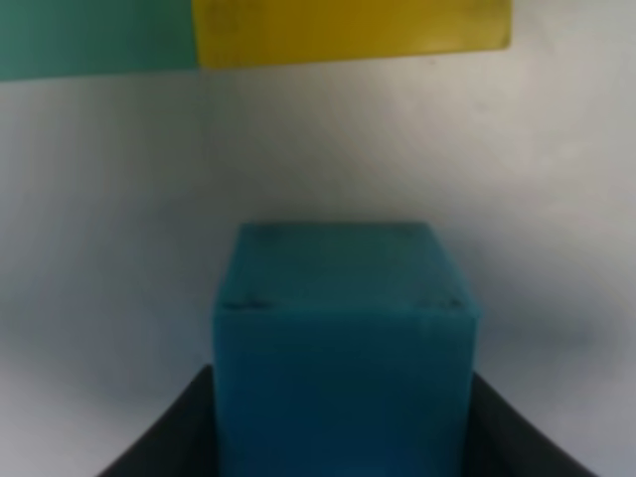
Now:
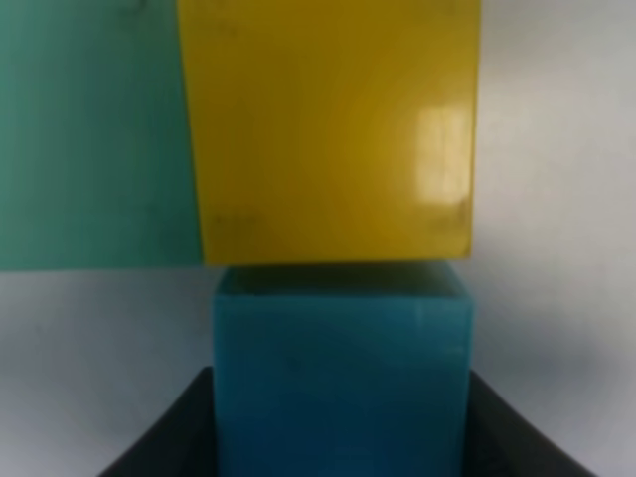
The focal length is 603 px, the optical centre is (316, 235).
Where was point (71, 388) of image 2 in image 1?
[72, 262]
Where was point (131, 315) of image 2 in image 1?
[130, 181]
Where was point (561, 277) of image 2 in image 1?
[595, 122]
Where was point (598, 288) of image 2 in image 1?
[634, 133]
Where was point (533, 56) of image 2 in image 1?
out of view
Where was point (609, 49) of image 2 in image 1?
out of view
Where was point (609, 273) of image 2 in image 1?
out of view
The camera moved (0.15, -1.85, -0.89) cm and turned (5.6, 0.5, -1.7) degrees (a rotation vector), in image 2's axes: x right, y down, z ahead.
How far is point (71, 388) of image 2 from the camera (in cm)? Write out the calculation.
Match in image 1: (72, 262)
Lens distortion: small
Corrected for the turn = (72, 262) rotated by (-5.6, -0.5, 1.7) degrees = (62, 314)
Parallax in y = 314 - 388 = -74 px
Pixels from centre = 314 - 235 = 79 px
Depth = (focal length * move down - pixels from centre * move ahead) / parallax = (603 * (-1.85) - 79 * (-0.89)) / (-74) = (-1115.55 - (-70.31)) / (-74) = -1045.24 / (-74) = 14.1 cm
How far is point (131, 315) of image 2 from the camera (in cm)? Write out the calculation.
Match in image 1: (130, 181)
Lens distortion: small
Corrected for the turn = (130, 181) rotated by (-5.6, -0.5, 1.7) degrees = (126, 234)
Parallax in y = 234 - 315 = -81 px
Pixels from centre = 234 - 235 = -1 px
Depth = (focal length * move down - pixels from centre * move ahead) / parallax = (603 * (-1.85) - (-1) * (-0.89)) / (-81) = (-1115.55 - 0.89) / (-81) = -1116.44 / (-81) = 13.8 cm
